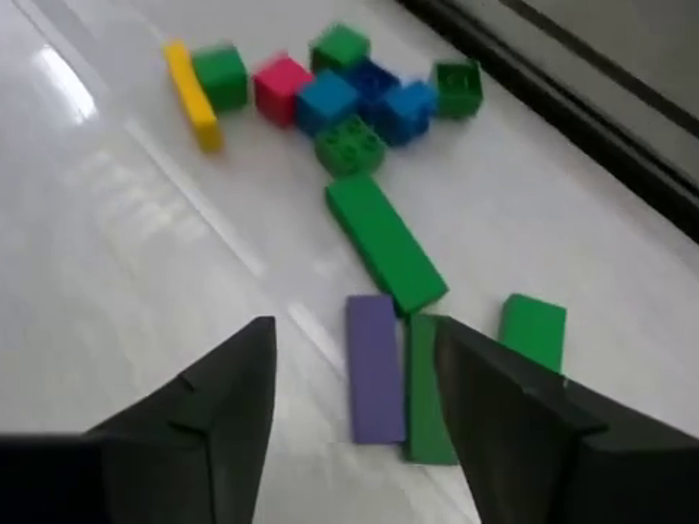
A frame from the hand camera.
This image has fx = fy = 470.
Would pushing the long green block at (x=401, y=268) toward the red cube at (x=280, y=79) send it rightward in this image?
no

Hauling the green square brick at (x=219, y=66) over to the small blue block at (x=329, y=99), which side of the green square brick at (x=219, y=66) is the trailing side, left or right?
left

Which direction, right or left, is a sideways-moving arm going if it passes over the long yellow block at (x=192, y=99) before the small blue block at (x=329, y=99)?
right

Along the camera's left-right direction, which way would the long green block at (x=401, y=268) have to move to get farther from the long yellow block at (x=192, y=99): left or right?
right

